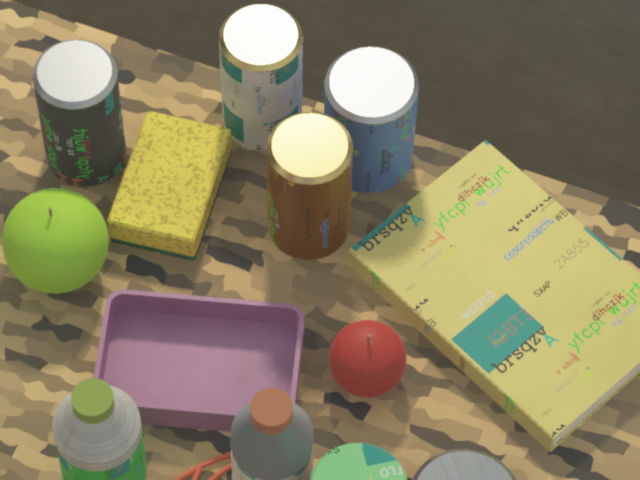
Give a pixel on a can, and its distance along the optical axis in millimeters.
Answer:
(259, 72), 1750 millimeters

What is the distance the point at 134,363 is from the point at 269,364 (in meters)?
0.105

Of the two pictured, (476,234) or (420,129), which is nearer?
(476,234)

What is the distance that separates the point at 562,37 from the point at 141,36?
0.539 meters

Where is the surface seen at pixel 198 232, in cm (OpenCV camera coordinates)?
(-9.7, -0.6, 178.1)

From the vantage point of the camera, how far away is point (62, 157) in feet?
5.887

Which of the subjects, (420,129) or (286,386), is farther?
(420,129)

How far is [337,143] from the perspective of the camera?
5.614ft

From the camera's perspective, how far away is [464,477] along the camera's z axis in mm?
1664

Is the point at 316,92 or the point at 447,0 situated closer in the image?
the point at 447,0

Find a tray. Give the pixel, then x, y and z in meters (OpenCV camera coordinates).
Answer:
(197, 355), at (-0.096, 0.090, 1.750)

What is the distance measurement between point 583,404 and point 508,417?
60mm

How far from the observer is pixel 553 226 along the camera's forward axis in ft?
5.874

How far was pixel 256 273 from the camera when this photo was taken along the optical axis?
5.880 ft

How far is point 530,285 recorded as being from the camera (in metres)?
1.762

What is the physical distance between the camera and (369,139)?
1.759 metres

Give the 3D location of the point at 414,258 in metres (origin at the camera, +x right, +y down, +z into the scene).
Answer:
(0.075, 0.015, 1.774)

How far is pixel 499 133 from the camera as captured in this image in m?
2.457

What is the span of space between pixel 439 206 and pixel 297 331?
0.509 feet
